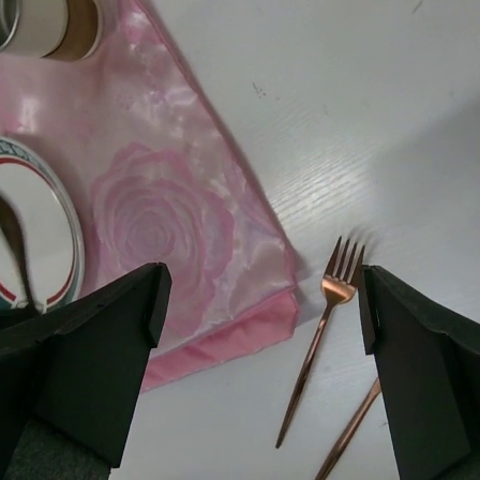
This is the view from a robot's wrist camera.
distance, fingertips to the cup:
27.1 cm.
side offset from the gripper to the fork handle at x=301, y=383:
Right: 2.5 cm.
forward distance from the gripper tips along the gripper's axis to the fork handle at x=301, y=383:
4.0 cm.
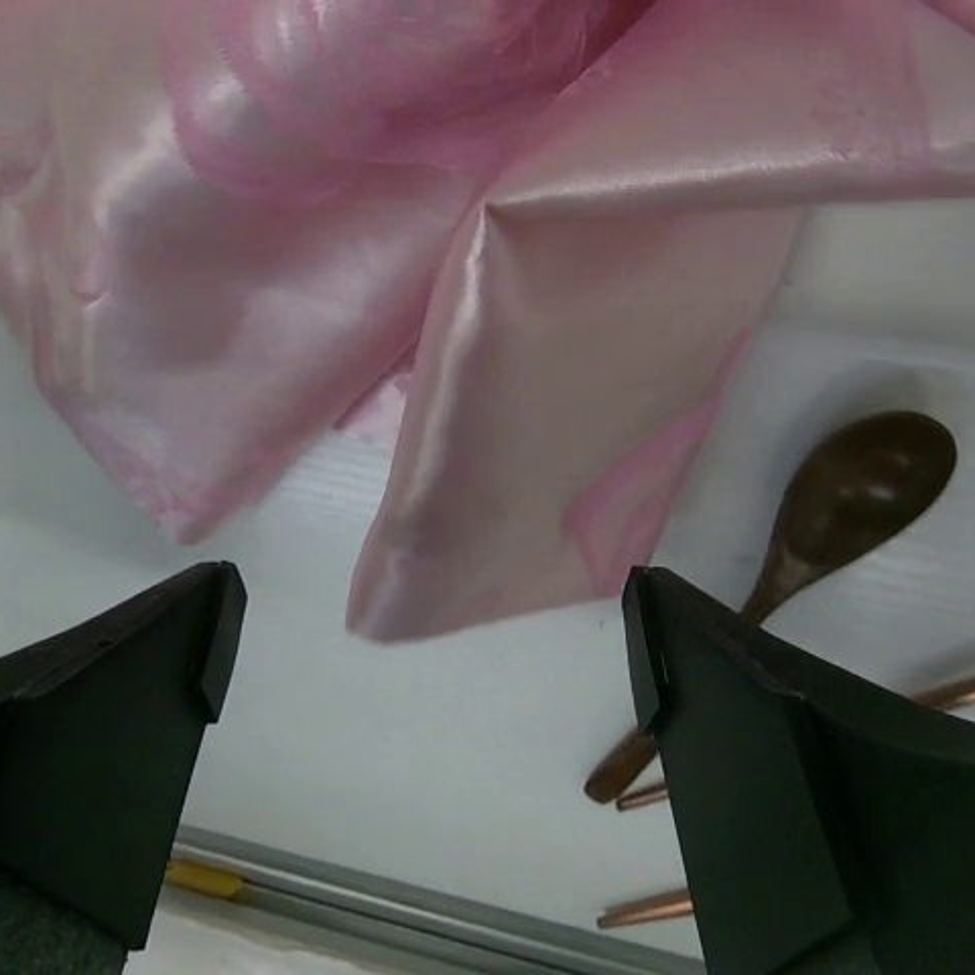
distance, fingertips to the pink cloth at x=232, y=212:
9.8 cm.
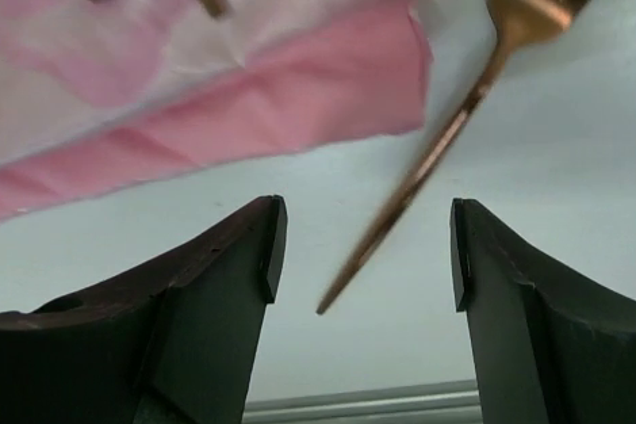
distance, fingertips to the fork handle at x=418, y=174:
4.9 cm.
